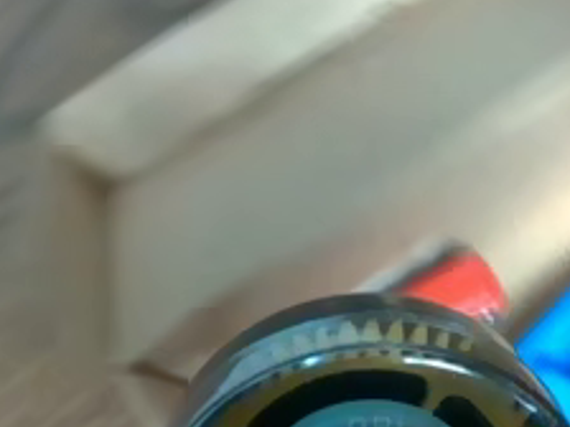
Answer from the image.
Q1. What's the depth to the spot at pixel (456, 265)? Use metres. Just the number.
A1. 0.289

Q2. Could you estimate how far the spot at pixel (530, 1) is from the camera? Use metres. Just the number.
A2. 0.290

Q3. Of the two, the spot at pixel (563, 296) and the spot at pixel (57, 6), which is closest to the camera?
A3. spot at pixel (563, 296)

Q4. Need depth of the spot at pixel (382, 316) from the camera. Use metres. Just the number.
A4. 0.081

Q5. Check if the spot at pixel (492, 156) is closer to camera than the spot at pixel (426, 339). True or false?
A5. false

